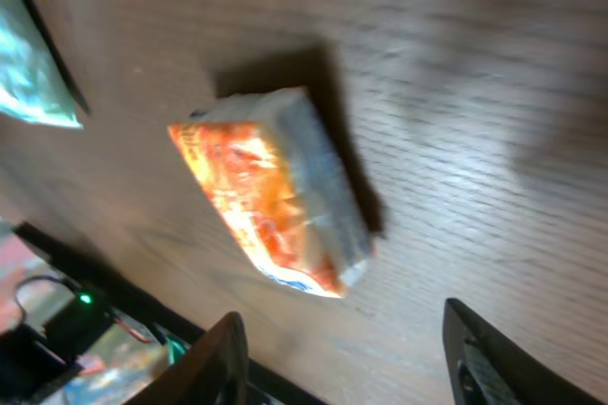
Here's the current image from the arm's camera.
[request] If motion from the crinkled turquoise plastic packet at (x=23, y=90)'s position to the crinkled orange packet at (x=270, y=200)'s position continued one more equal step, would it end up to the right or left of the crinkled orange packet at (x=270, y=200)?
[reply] right
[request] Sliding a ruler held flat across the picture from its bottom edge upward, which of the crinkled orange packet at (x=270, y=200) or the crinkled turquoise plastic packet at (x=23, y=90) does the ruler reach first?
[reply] the crinkled orange packet
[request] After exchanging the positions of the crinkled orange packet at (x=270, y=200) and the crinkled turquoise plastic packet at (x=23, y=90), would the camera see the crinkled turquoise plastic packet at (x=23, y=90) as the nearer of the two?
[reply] yes
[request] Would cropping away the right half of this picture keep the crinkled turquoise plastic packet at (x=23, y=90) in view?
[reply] yes
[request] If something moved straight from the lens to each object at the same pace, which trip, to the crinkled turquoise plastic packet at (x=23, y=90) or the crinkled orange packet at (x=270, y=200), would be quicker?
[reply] the crinkled orange packet
